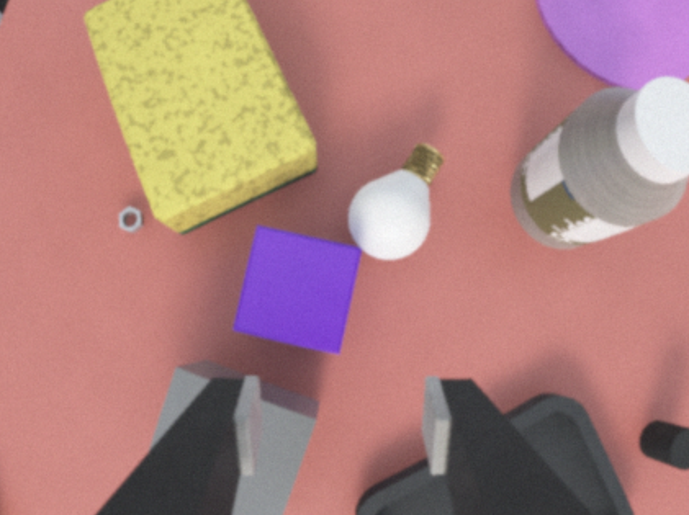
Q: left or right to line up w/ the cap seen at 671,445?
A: Right.
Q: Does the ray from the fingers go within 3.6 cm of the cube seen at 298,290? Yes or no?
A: Yes.
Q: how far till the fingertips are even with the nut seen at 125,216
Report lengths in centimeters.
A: Approx. 14.3 cm.
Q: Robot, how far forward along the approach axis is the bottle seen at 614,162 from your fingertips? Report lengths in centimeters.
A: Approx. 7.5 cm.
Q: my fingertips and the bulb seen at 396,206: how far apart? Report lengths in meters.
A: Approx. 0.120 m.
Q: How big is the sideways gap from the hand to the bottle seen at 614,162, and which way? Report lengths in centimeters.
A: 8.4 cm to the right.
